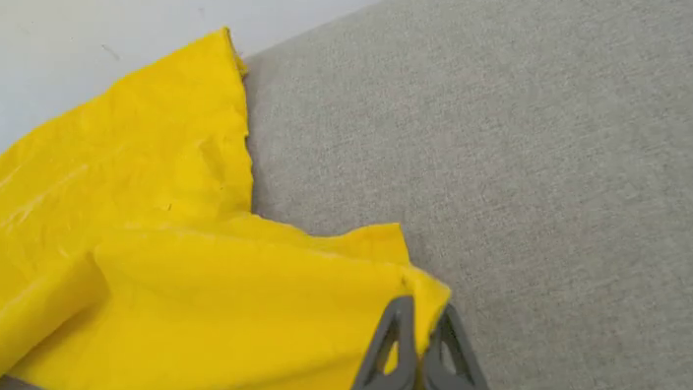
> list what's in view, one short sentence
A yellow cloth, a grey fabric-like surface, a pale area in the top left corner and a pair of grey gripper fingers.
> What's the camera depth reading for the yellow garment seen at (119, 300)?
Roughly 23.1 cm.
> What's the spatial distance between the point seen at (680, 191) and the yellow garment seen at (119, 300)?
Roughly 23.9 cm.
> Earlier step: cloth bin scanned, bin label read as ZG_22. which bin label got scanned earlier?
ZG_22
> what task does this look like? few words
Picking up or folding cloth
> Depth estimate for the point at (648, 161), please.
Roughly 17.5 cm.
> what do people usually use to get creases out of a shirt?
An iron or a steamer
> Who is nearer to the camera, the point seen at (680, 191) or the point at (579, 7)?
The point seen at (680, 191).
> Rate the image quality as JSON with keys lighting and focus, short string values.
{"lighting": "bright enough, fairly even", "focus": "slightly soft"}
